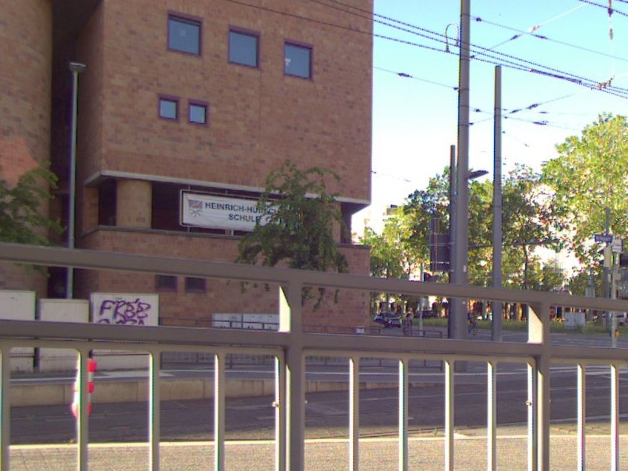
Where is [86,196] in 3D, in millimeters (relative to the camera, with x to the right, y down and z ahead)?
(-9456, -1499, 32299)

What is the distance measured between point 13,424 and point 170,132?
23.1 m

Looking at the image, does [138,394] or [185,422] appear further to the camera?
[138,394]

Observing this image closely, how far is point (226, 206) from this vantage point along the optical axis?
3176 centimetres

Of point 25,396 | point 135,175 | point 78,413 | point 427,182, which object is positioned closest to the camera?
point 78,413

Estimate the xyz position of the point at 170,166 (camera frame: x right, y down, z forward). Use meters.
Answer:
(-5.68, -2.63, 30.63)

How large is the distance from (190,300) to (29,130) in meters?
8.51

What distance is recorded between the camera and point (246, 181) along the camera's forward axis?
3202 cm

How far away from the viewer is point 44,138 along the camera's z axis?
101 feet

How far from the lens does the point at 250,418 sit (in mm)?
9123

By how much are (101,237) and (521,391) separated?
21024 mm

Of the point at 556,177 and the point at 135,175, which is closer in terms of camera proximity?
the point at 135,175

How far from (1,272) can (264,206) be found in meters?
10.5

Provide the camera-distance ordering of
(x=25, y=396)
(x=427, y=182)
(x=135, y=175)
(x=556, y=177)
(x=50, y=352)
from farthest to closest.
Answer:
(x=427, y=182) → (x=556, y=177) → (x=135, y=175) → (x=50, y=352) → (x=25, y=396)

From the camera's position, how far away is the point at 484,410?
9.50 m

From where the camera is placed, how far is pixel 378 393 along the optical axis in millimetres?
11445

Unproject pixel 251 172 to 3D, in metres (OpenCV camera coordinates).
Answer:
(-2.59, -2.55, 32.22)

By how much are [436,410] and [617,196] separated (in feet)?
198

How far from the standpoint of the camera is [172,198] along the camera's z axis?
1445 inches

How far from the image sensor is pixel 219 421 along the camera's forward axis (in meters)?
8.58

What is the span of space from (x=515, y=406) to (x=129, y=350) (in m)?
7.37

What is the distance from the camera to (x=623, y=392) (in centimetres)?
1140

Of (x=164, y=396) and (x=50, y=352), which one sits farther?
(x=50, y=352)
